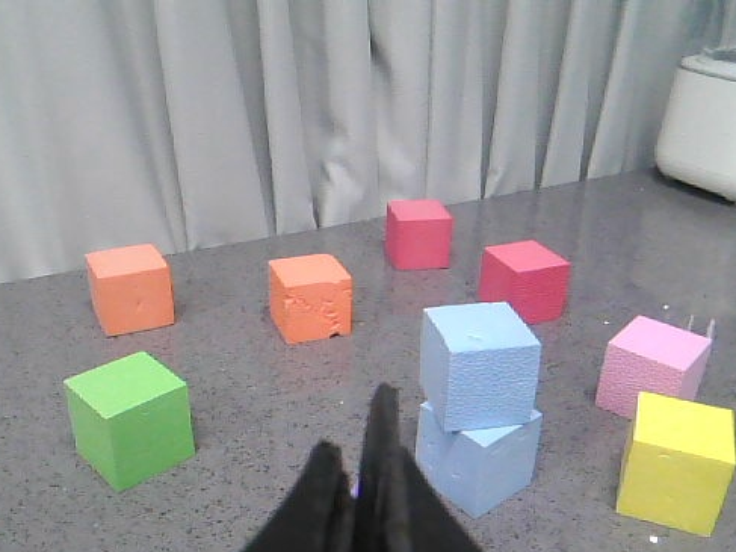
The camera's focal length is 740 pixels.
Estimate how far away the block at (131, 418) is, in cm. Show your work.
Actual span ≈ 8.5 cm
Edges: (110, 362), (153, 475)
Apparent span = √((153 − 110)² + (475 − 362)²) = 121 px
Distance = focal length × actual span / apparent span = 740 × 8.5 / 121 = 52.0 cm
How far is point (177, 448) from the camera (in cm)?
52.3
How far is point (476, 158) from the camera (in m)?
1.008
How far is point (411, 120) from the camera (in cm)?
91.7
